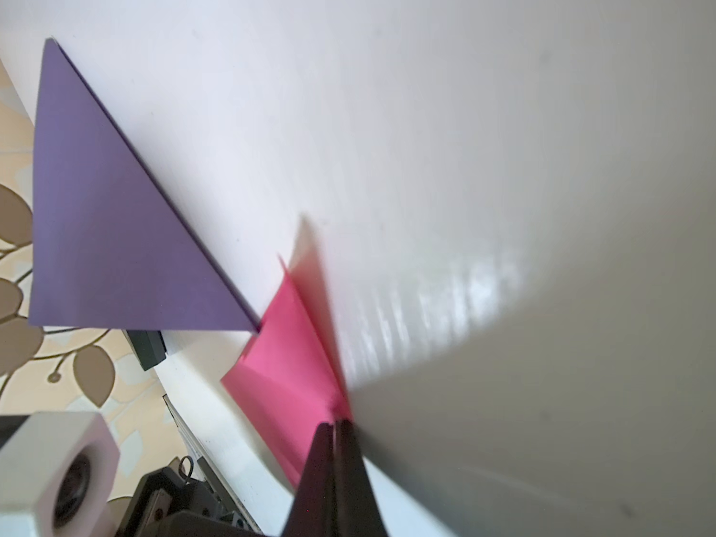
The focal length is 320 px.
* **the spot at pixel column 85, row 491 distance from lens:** 102 mm.
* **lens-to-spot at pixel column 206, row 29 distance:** 60 mm.
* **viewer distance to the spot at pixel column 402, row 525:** 93 mm.
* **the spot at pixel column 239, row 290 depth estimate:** 106 mm.
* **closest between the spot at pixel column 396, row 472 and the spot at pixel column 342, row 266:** The spot at pixel column 342, row 266.
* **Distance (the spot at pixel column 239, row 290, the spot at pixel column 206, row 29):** 70 mm.
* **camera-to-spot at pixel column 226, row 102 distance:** 64 mm.
